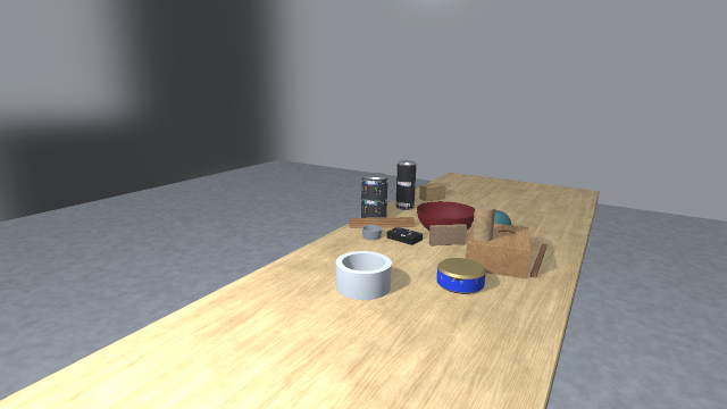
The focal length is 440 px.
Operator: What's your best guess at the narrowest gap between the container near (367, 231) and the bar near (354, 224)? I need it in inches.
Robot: 1.6 in
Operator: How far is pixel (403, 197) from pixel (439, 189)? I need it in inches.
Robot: 6.5 in
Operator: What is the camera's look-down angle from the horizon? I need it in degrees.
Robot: 16 deg
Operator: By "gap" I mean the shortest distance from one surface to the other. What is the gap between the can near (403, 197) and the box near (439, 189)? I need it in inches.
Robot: 2.9 in
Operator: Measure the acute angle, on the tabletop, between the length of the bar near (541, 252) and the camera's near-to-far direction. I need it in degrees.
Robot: 28 deg
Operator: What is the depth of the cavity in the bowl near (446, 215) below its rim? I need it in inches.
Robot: 1.8 in
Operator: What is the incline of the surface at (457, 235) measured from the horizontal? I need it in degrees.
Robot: 90 deg
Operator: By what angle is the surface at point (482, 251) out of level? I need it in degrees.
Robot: 90 deg
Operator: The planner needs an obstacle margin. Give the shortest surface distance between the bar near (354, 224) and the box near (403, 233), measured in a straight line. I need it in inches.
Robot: 1.7 in
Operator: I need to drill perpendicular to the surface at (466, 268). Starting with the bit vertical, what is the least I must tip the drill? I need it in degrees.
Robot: 0 deg
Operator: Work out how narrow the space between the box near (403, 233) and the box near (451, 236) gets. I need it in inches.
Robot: 0.9 in
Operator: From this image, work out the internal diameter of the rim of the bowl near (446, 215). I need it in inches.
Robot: 5.5 in
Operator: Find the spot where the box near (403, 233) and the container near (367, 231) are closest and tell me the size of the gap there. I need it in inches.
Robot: 0.5 in
